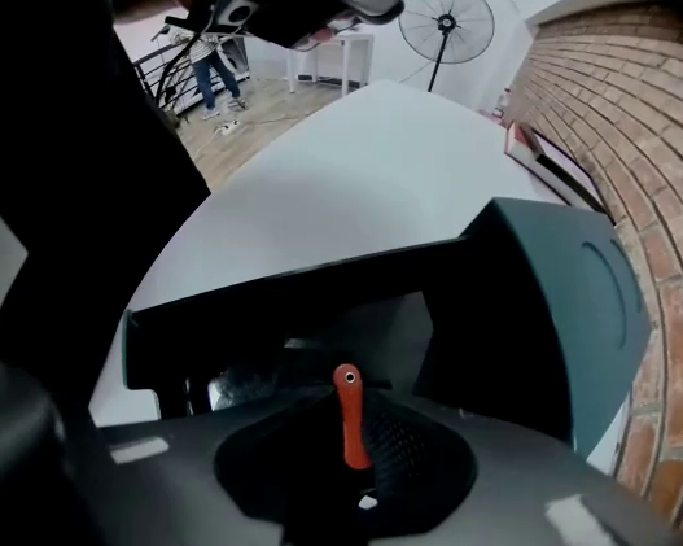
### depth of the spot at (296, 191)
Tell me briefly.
It's 0.172 m away.

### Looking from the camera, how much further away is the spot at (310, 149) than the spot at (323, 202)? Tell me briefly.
Roughly 0.035 m farther from the camera.

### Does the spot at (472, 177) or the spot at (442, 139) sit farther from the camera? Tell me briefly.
The spot at (442, 139) is the farther one.

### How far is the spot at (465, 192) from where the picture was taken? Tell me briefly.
Close to 0.188 m.

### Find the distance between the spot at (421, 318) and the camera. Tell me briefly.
It's 0.141 m away.

